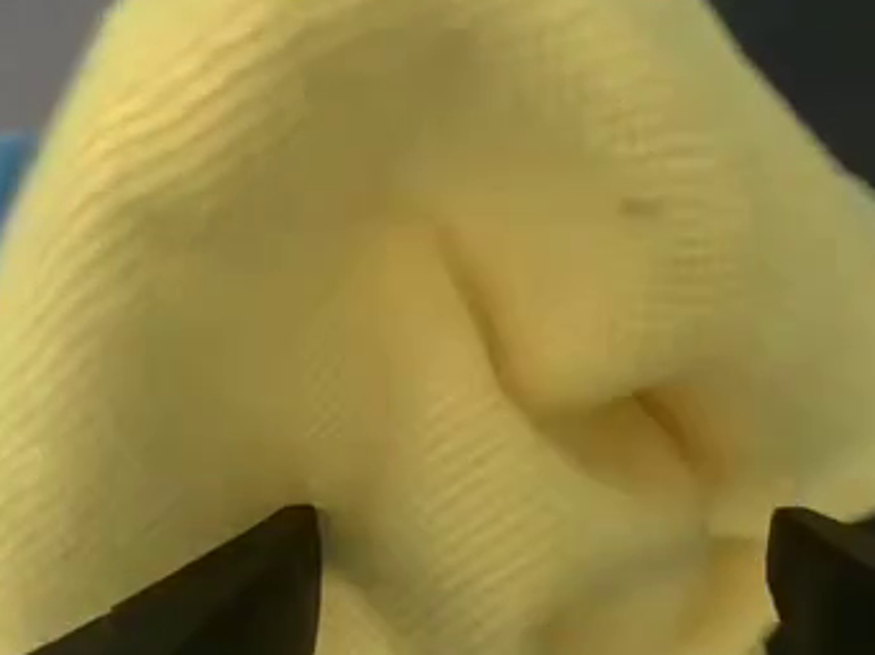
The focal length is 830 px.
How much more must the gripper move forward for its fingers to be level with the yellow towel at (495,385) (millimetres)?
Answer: 5 millimetres
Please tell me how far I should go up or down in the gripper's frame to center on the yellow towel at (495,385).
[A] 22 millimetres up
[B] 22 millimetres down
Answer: A
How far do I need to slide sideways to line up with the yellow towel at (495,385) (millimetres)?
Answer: 8 millimetres left
